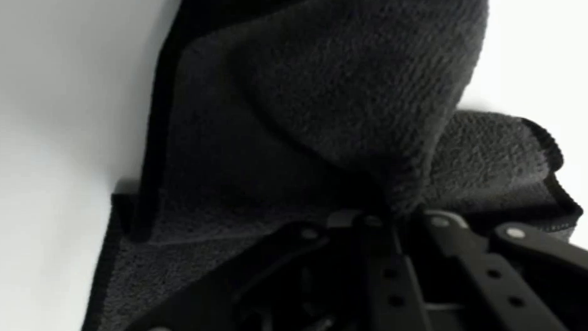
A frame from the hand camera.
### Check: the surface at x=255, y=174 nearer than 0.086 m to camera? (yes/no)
No.

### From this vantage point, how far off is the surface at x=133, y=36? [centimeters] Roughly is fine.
Around 17 cm.

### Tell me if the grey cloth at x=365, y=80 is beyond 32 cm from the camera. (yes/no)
No.

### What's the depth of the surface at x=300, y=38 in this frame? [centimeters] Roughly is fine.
Around 15 cm.

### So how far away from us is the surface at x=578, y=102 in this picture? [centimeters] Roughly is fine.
Around 20 cm.

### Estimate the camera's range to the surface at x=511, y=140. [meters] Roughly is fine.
Around 0.19 m.

